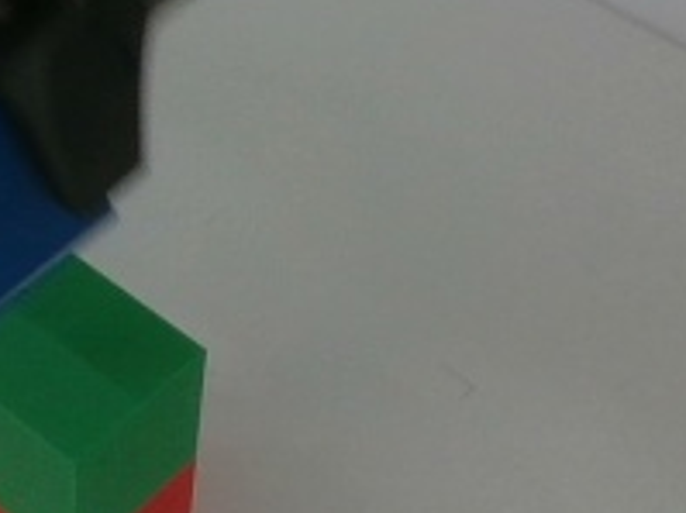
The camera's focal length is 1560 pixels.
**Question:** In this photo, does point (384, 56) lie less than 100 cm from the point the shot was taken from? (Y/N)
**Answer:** Y

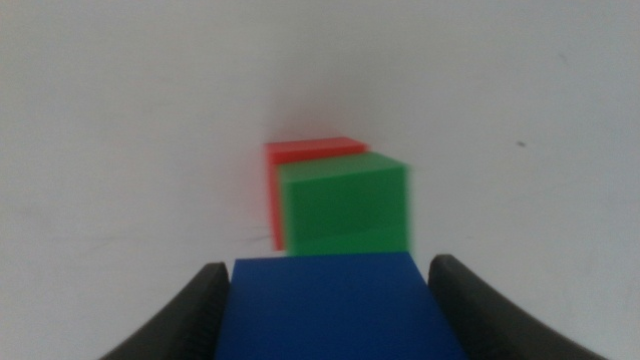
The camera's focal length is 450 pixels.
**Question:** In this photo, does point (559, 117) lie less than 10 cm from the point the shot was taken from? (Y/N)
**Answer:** N

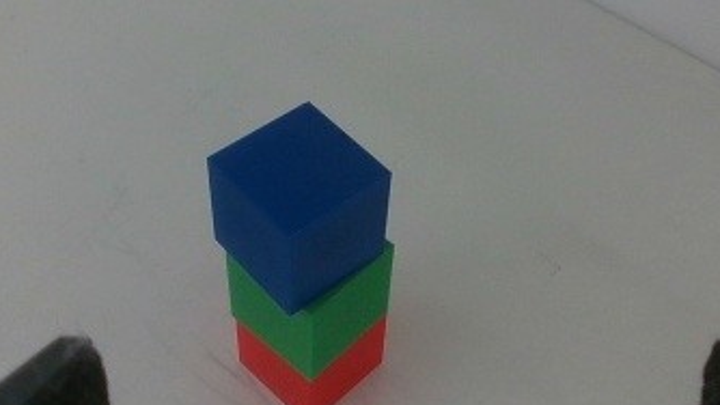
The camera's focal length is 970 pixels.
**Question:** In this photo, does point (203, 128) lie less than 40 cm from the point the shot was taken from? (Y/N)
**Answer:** N

